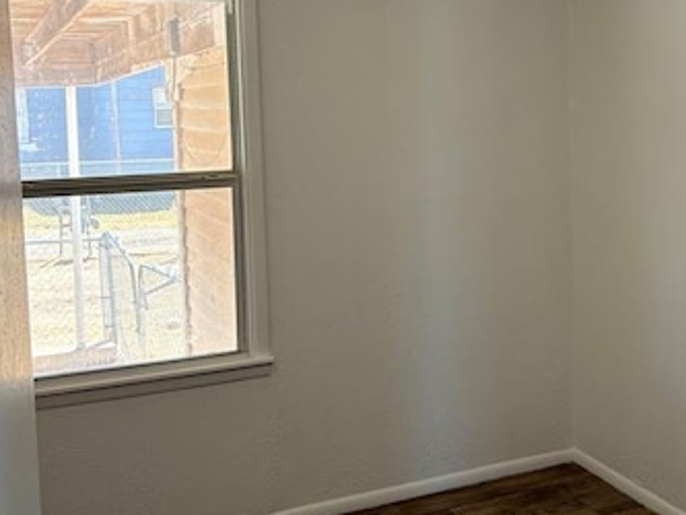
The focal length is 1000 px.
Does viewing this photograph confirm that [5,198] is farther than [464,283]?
No

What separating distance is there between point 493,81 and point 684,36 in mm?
830

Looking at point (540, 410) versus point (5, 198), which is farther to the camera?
point (540, 410)

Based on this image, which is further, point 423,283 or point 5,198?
point 423,283

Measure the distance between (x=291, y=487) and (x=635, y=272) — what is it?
153cm

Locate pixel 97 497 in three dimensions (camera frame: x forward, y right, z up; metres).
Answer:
(3.62, -0.83, -0.82)

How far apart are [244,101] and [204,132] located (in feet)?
0.60

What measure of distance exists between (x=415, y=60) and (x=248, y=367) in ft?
4.25

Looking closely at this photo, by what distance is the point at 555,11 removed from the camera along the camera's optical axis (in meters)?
3.93

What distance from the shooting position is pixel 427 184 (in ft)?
12.6

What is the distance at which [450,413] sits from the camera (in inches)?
159

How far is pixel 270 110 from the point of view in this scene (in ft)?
11.8

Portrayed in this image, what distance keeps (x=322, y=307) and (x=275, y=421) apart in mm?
448

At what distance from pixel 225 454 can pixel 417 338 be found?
2.73 feet

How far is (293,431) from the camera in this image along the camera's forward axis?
3826 mm

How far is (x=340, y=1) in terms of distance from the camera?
363 cm

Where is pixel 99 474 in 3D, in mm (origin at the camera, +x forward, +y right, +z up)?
(3602, -819, -737)

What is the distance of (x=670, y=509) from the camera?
366 centimetres

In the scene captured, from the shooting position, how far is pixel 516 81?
3923 mm

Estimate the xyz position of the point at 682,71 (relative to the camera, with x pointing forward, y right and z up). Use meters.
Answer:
(3.32, 1.18, 0.64)

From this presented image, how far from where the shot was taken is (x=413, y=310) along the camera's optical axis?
3.91m
